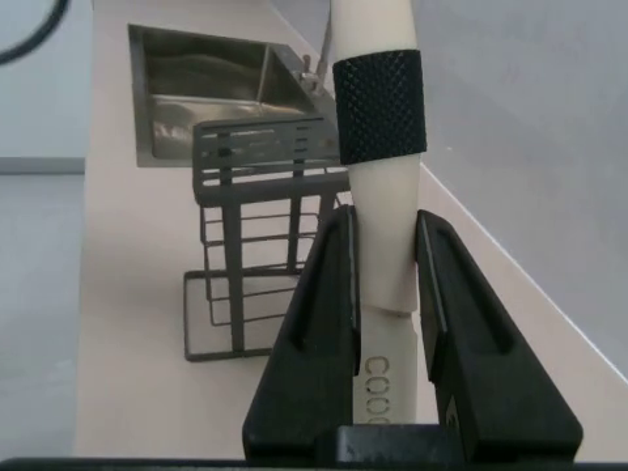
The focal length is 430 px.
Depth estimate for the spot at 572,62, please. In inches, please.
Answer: About 21.5 in.
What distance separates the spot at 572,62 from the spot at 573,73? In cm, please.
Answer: About 1.7 cm.
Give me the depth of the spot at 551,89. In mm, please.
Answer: About 580 mm.
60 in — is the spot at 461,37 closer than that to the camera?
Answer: Yep.
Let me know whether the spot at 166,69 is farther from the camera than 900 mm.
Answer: Yep.
